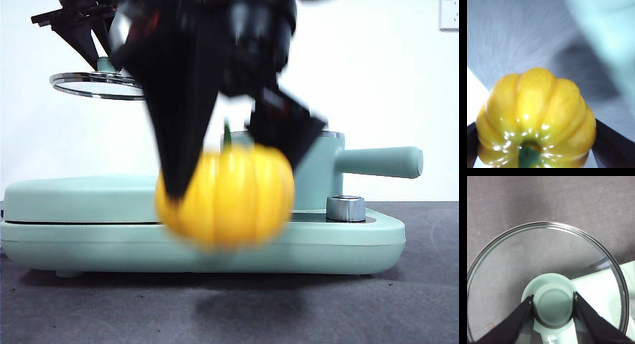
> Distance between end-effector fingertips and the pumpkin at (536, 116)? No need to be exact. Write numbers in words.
Two inches
